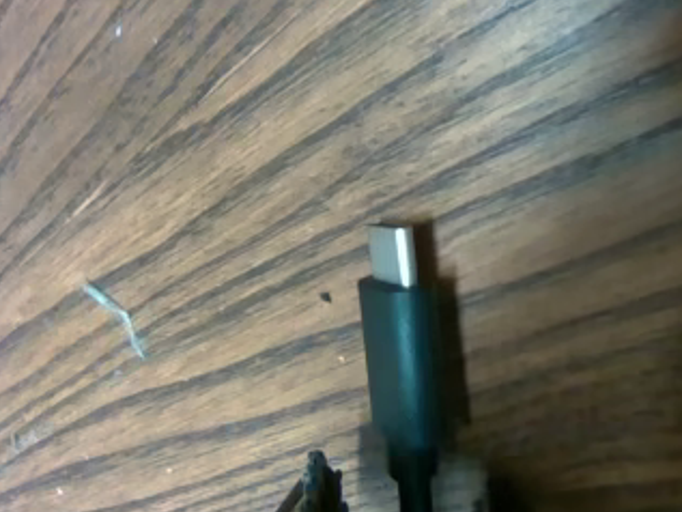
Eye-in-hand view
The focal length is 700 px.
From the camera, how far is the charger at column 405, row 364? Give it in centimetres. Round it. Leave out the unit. 9
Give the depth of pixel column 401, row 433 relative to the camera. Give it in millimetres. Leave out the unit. 91
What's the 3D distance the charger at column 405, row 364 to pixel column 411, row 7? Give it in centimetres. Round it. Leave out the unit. 4
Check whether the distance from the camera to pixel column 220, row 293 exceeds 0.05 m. Yes
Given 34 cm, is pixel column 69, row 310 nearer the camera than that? Yes
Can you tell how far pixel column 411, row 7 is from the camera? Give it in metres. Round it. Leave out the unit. 0.08
